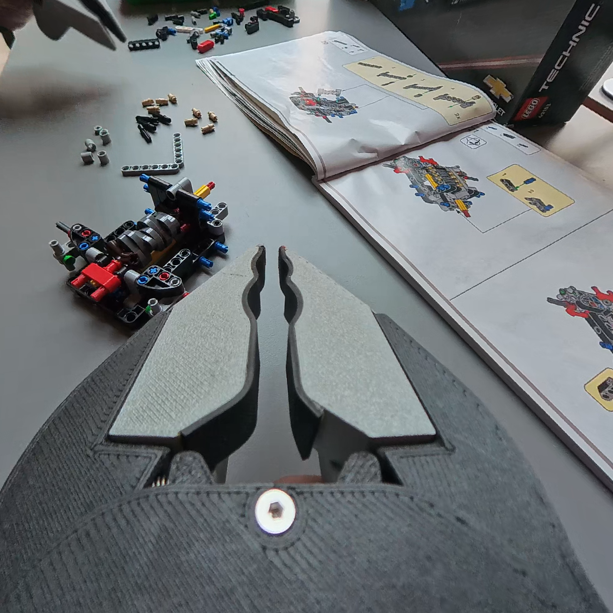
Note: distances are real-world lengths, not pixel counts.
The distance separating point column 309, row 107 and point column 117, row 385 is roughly 31.8 cm.
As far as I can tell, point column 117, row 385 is 7.1 cm from the camera.
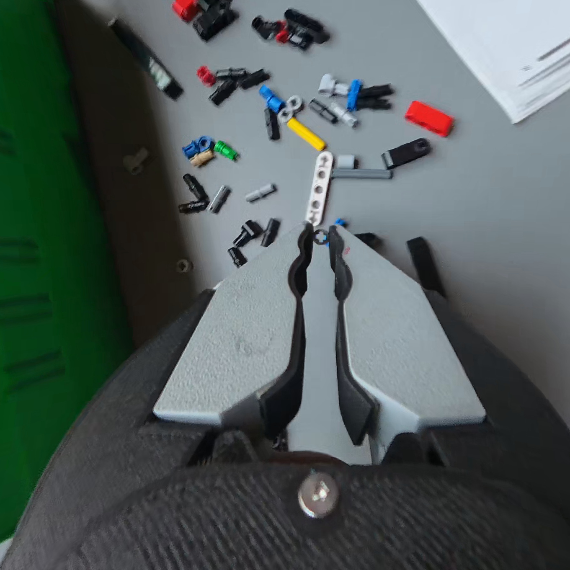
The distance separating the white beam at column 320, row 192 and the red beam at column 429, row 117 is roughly 6.6 cm.
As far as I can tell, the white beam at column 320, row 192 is 17.6 cm from the camera.
